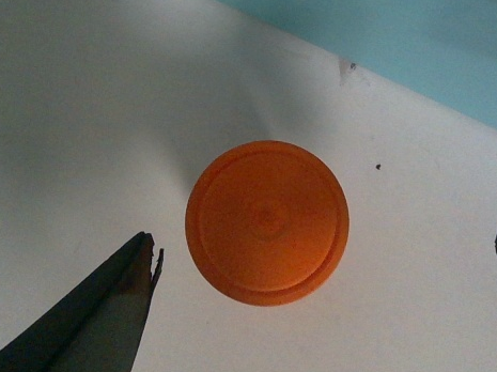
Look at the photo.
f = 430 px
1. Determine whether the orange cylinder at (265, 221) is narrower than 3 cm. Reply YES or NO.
NO
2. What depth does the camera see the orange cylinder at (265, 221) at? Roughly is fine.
It's roughly 0.12 m from the lens.
